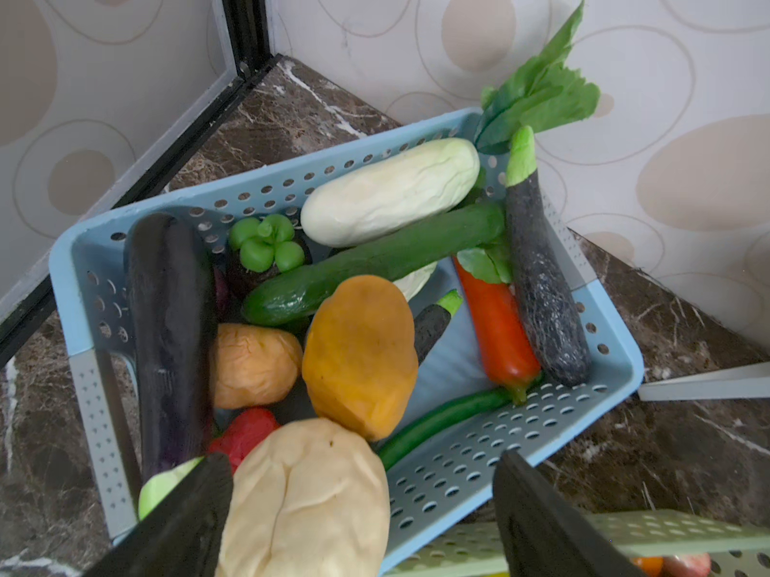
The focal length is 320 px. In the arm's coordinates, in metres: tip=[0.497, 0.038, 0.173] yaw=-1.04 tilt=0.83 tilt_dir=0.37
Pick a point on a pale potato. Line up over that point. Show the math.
Pale potato: at (306, 499)
Spot straight below the gripper: (340, 460)
Offset right in the picture: about -0.013 m
Offset up in the picture: about -0.012 m
Picture right, in the arm's axes = (cos(yaw), sin(yaw)) = (cos(-1.04), sin(-1.04)) = (0.506, -0.862)
Picture up, in the arm's axes = (-sin(yaw), cos(yaw)) = (0.862, 0.506)
Move = offset right * picture right + offset up * picture up = -0.013 * (0.506, -0.862) + (-0.012) * (0.862, 0.506) = (-0.017, 0.005) m
Goal = tip + move = (0.497, 0.038) + (-0.017, 0.005) = (0.480, 0.043) m
Distance to move = sqrt((-0.017)^2 + 0.005^2) = 0.018 m
Lined up before moving (within 0.02 m)? 0.018 < 0.02, so yes
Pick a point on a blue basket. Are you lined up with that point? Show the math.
Blue basket: at (452, 475)
Spot straight below the gripper: (340, 460)
Offset right in the picture: about 0.074 m
Offset up in the picture: about -0.016 m
Picture right, in the arm's axes = (cos(yaw), sin(yaw)) = (cos(-1.04), sin(-1.04)) = (0.506, -0.862)
Picture up, in the arm's axes = (-sin(yaw), cos(yaw)) = (0.862, 0.506)
Move = offset right * picture right + offset up * picture up = 0.074 * (0.506, -0.862) + (-0.016) * (0.862, 0.506) = (0.024, -0.072) m
Goal = tip + move = (0.497, 0.038) + (0.024, -0.072) = (0.521, -0.034) m
Distance to move = sqrt(0.024^2 + (-0.072)^2) = 0.076 m
Lined up (within 0.02 m)? 0.076 >= 0.02, so no
